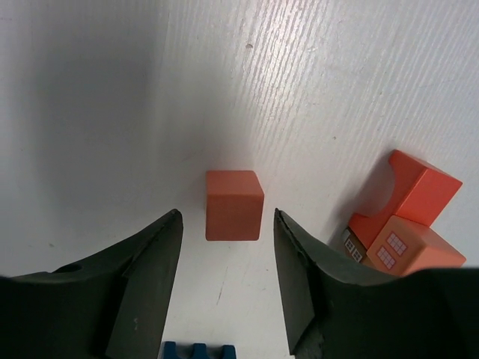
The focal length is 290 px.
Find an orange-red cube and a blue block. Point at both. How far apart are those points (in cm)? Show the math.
Orange-red cube: at (235, 194), depth ~ 14.4 cm
Blue block: at (170, 345), depth ~ 23.5 cm
Difference in the image plane ~ 13.7 cm
Depth difference = 23.5 - 14.4 = 9.1 cm
Distance = sqrt(difference in the image plane**2 + depth difference**2) = sqrt(13.7**2 + 9.1**2) = 16.4 cm
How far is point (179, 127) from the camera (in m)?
0.16
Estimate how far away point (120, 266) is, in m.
0.08
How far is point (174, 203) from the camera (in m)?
0.18
